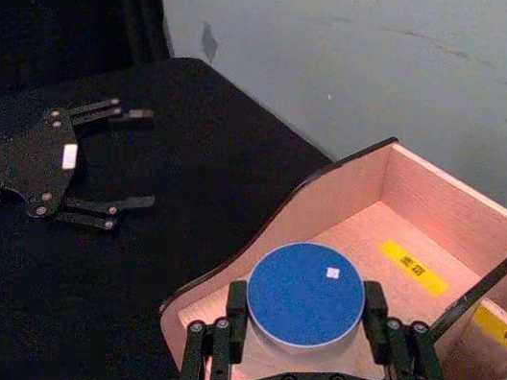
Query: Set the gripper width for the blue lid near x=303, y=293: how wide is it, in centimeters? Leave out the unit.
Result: 4.6
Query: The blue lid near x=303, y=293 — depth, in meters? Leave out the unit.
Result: 0.149
